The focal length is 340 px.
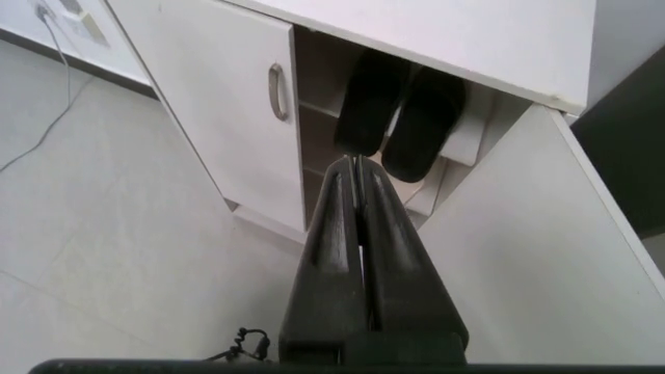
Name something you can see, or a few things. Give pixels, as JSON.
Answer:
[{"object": "open door", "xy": [520, 239]}, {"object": "black slippers", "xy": [400, 119]}]

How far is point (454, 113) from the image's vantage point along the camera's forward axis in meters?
0.523

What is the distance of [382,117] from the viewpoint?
0.548 meters

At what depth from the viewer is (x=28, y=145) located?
1207 millimetres
